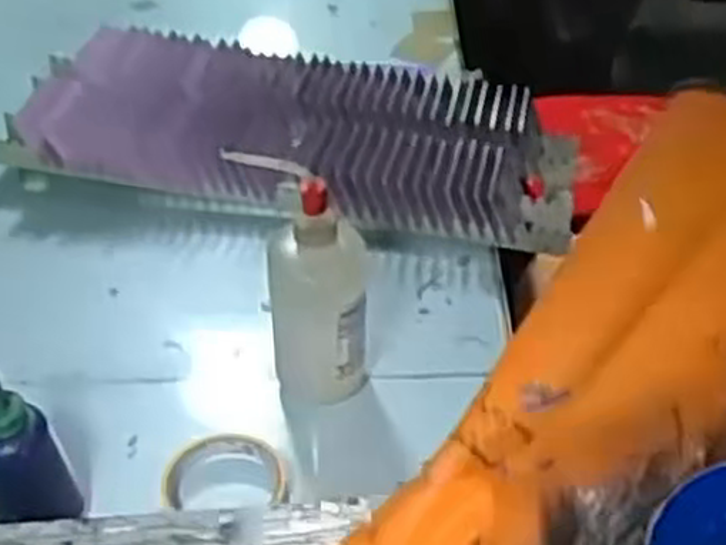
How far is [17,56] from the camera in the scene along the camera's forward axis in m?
1.143

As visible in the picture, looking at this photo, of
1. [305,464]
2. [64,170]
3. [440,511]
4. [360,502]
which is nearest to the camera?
[440,511]

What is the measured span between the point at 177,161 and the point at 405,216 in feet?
0.721

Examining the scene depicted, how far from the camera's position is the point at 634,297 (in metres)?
0.386

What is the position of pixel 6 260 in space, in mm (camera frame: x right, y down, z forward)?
(-325, -11, 988)

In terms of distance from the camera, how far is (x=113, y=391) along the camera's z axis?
0.860m

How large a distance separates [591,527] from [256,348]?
517mm

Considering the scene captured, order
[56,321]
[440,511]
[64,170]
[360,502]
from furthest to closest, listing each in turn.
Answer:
[64,170]
[56,321]
[360,502]
[440,511]

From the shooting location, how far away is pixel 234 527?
0.575 metres

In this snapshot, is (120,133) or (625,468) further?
(120,133)

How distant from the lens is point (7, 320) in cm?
91.5

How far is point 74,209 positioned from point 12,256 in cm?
7.8

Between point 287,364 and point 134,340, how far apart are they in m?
0.151

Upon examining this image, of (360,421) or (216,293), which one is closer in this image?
(360,421)

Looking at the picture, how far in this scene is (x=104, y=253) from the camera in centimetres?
100.4

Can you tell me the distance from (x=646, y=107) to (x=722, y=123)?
4.394 feet

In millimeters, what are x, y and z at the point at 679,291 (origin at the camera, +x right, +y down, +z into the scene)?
(113, 7, 382)

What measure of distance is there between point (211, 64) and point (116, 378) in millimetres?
362

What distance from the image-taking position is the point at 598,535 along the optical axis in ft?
1.344

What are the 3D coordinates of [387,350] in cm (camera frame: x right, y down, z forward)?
(2.0, 6.4, 88.3)

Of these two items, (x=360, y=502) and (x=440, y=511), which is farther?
(x=360, y=502)

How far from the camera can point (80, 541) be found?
0.578m

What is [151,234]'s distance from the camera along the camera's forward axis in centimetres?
102.6
